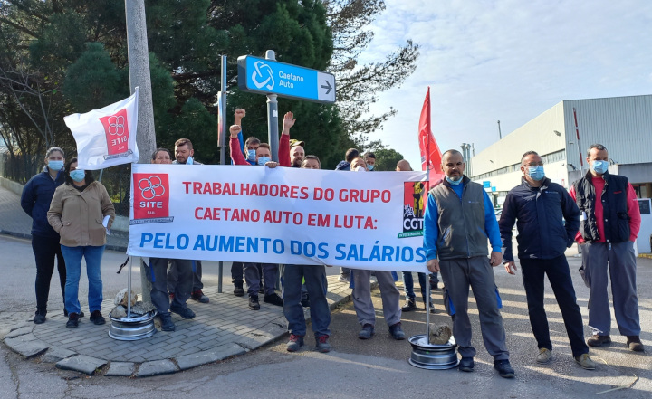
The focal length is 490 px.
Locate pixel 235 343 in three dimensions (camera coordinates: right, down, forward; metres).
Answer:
(-0.93, 1.48, 5.01)

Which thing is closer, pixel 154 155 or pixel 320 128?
pixel 154 155

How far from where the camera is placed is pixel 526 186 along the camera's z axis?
15.5 feet

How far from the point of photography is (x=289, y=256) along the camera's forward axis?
16.8 feet

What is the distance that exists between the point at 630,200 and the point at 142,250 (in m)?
5.19

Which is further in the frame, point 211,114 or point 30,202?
point 211,114

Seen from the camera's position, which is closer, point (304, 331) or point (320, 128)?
point (304, 331)

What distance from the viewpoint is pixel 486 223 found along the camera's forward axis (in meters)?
4.48

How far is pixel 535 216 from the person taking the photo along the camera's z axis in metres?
4.57

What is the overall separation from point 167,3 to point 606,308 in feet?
42.5

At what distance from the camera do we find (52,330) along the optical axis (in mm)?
5215

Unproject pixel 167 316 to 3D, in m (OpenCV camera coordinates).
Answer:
(-1.74, 1.28, 5.35)

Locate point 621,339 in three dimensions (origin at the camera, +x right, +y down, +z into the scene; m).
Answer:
(3.16, 1.50, 5.20)

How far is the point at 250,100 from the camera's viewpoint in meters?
14.2

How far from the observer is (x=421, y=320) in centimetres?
616

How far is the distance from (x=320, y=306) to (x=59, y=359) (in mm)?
2492

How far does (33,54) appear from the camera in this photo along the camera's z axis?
13.2 meters

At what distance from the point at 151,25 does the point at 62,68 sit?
2925mm

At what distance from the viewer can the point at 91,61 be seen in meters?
12.3

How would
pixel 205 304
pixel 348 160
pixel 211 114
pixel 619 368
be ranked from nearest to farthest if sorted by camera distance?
pixel 619 368 → pixel 205 304 → pixel 348 160 → pixel 211 114

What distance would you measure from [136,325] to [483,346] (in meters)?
3.59

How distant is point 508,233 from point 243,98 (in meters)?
10.9

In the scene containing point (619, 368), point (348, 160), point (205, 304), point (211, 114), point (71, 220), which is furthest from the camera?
point (211, 114)
